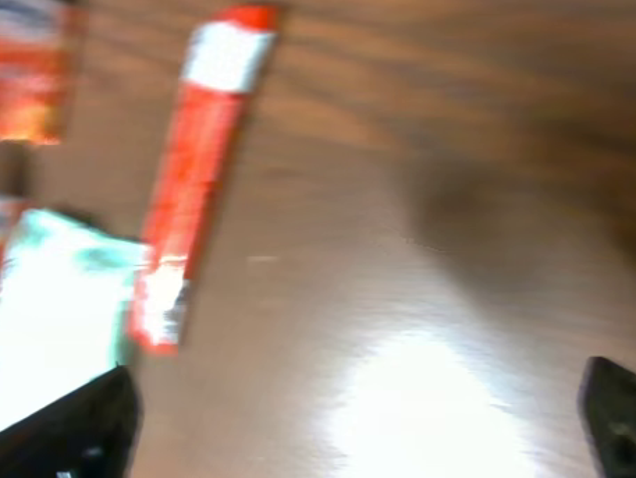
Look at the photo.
Where would you grab the package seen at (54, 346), its right or left side, to pull it out toward the nearest side edge of the image? -> Left.
If a spotlight sweeping sideways lit the package first and then the long red foil packet seen at (231, 42), which way was it moving, left or right? -> Right.
